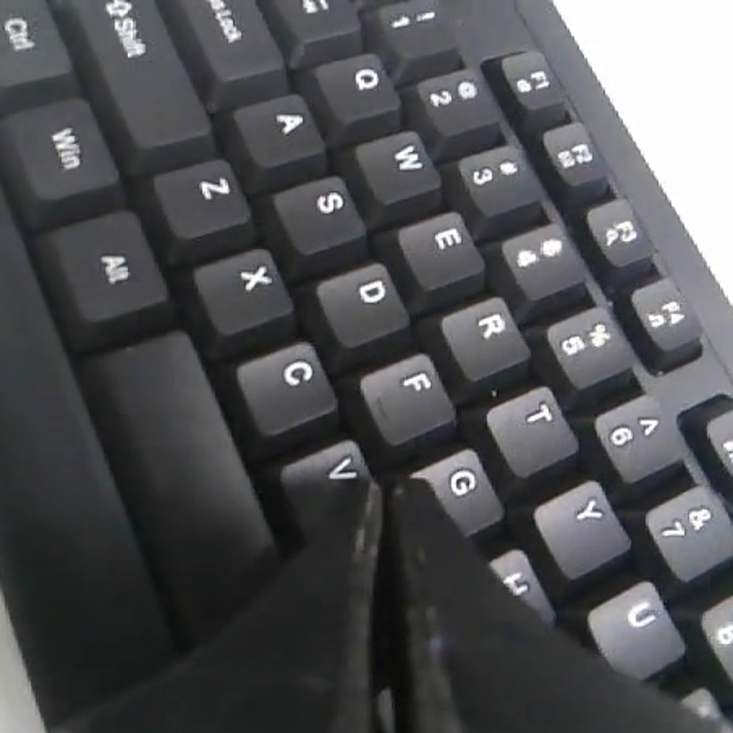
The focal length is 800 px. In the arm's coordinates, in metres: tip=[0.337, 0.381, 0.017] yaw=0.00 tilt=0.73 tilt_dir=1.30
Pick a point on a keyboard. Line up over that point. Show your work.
Keyboard: at (253, 258)
Spot straight below the gripper: (367, 582)
Gap right in the picture ~ -0.022 m
Gap up in the picture ~ 0.055 m
Picture right, in the arm's axes = (cos(yaw), sin(yaw)) = (cos(0.00), sin(0.00)) = (1.000, 0.000)
Picture up, in the arm's axes = (-sin(yaw), cos(yaw)) = (0.000, 1.000)
Move = gap right * picture right + gap up * picture up = -0.022 * (1.000, 0.000) + 0.055 * (0.000, 1.000) = (-0.022, 0.055) m
New position = tip + move = (0.337, 0.381) + (-0.022, 0.055) = (0.315, 0.436) m
Length of the move = sqrt((-0.022)**2 + 0.055**2) = 0.059 m
Lined up before moving (within 0.02 m)? 0.059 >= 0.02, so no
